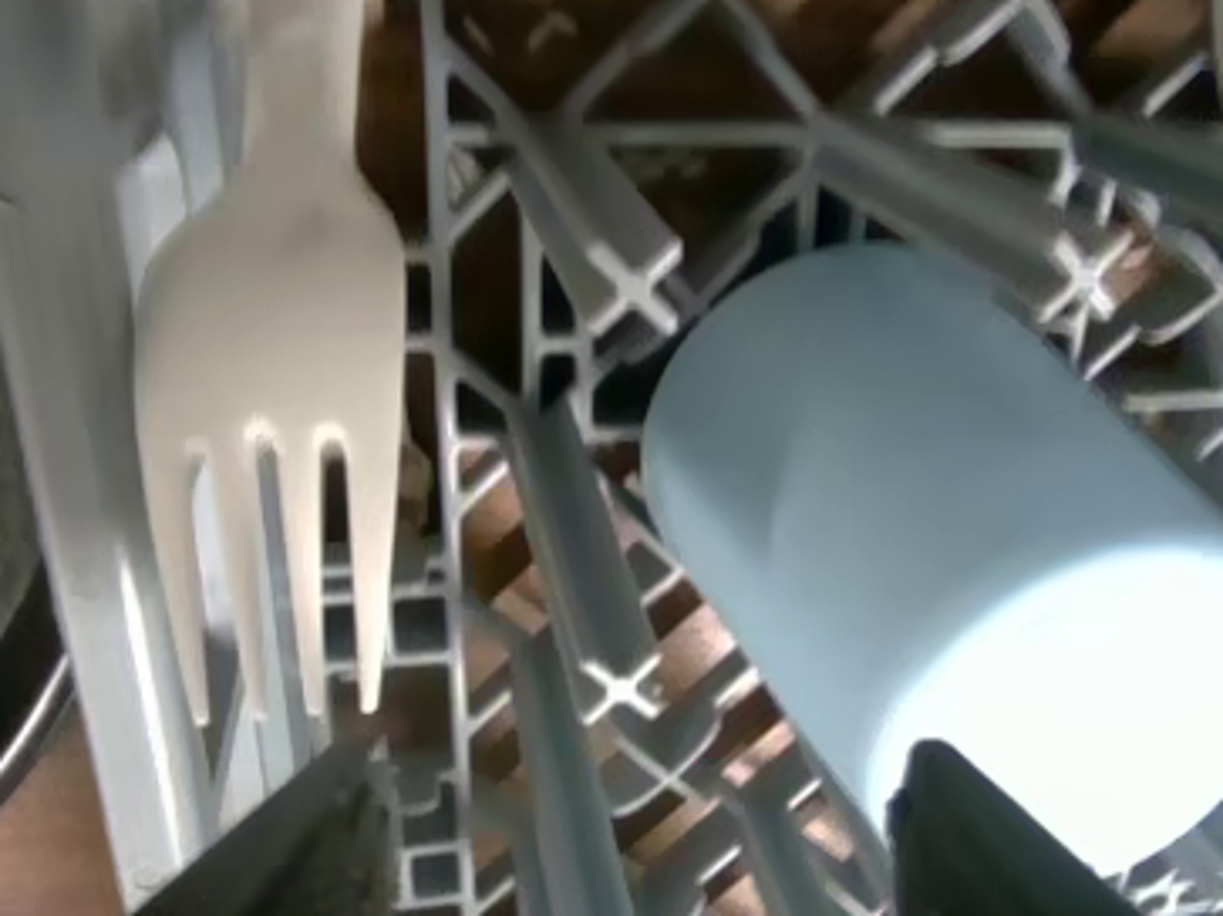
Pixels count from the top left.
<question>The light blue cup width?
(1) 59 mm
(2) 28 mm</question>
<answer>1</answer>
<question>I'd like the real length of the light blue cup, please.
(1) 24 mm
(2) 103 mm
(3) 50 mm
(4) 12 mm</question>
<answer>2</answer>
